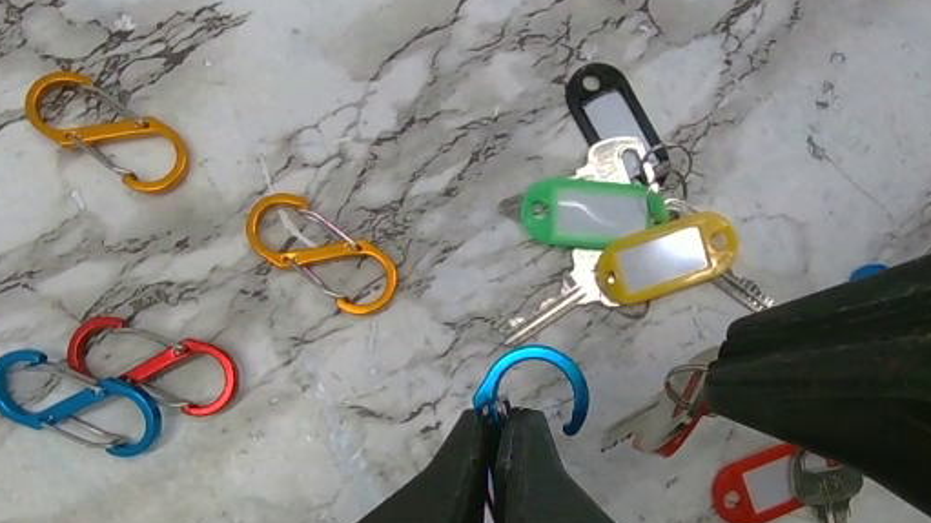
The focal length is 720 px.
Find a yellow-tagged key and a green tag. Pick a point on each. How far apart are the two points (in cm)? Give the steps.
Yellow-tagged key: at (664, 259), depth: about 23.4 cm
Green tag: at (583, 214), depth: about 23.4 cm
Offset across the image: about 3.0 cm
Depth offset = 23.4 - 23.4 = 0.0 cm
Total distance = sqrt(offset across the image^2 + depth offset^2) = sqrt(3.0^2 + 0.0^2) = 3.0 cm
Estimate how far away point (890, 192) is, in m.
0.25
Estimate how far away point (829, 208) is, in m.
0.25
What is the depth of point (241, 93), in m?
0.23
